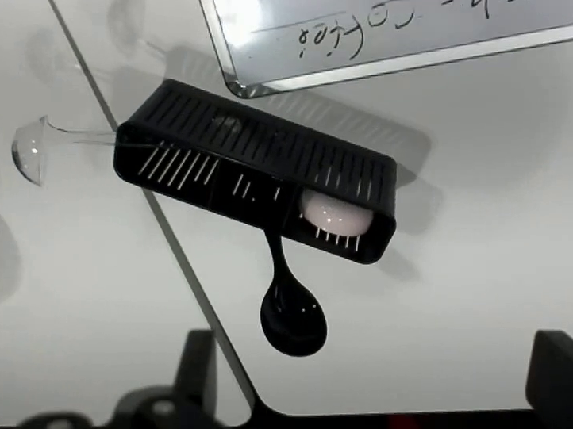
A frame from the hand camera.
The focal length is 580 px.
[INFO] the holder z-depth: 525 millimetres
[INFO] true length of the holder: 248 millimetres
